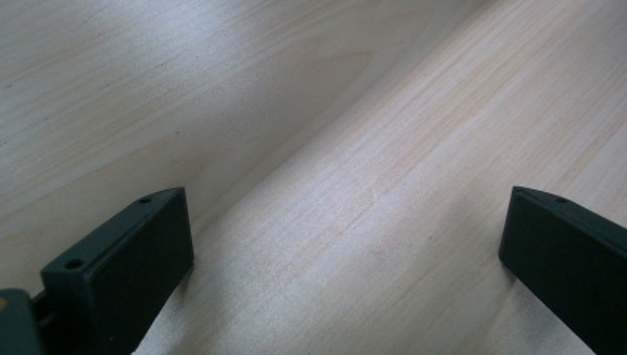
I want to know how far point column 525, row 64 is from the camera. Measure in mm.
Around 150 millimeters.
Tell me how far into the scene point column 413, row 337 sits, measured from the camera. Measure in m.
0.110 meters or so.
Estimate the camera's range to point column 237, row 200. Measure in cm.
I'd estimate 12.5 centimeters.
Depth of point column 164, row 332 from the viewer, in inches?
Looks like 3.5 inches.
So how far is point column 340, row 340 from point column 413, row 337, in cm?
Straight line: 2.5 centimeters.
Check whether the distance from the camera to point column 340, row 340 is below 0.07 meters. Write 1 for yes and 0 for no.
0
